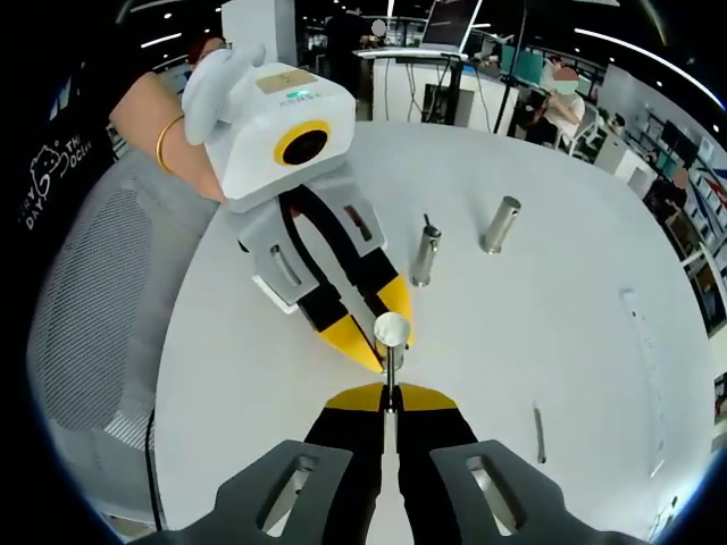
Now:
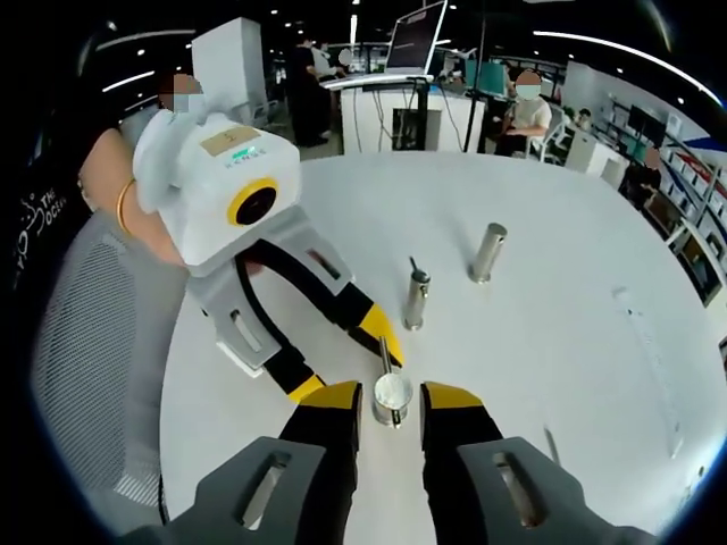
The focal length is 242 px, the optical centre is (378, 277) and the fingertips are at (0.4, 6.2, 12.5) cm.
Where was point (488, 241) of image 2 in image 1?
[502, 213]
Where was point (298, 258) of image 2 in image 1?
[334, 211]
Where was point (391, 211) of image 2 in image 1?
[413, 176]
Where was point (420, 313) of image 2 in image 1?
[428, 271]
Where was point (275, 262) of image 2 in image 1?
[311, 211]
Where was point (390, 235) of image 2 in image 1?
[409, 197]
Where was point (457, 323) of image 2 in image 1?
[463, 286]
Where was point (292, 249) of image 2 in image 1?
[330, 201]
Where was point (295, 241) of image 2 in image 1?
[335, 194]
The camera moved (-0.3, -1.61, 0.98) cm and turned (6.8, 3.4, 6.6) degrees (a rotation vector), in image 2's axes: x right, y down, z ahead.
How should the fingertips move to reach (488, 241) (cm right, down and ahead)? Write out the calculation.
Match in image 1: (502, 213)
Lens distortion: too large to triangulate
Estimated depth ≈ 20.6 cm
Right of the camera ≈ 10.3 cm
Down from the camera ≈ -3.4 cm
Offset = (right, down, depth) - fingertips = (10.3, -3.4, 20.6) - (0.4, 6.2, 12.5) = (9.9, -9.6, 8.1) cm
Between the fingers? no
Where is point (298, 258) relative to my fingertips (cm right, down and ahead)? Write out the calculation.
Match in image 1: (334, 211)
Lens distortion: too large to triangulate
Estimated depth ≈ 14.5 cm
Right of the camera ≈ -5.0 cm
Down from the camera ≈ -1.2 cm
Offset = (right, down, depth) - fingertips = (-5.0, -1.2, 14.5) - (0.4, 6.2, 12.5) = (-5.4, -7.4, 2.0) cm
Between the fingers? no
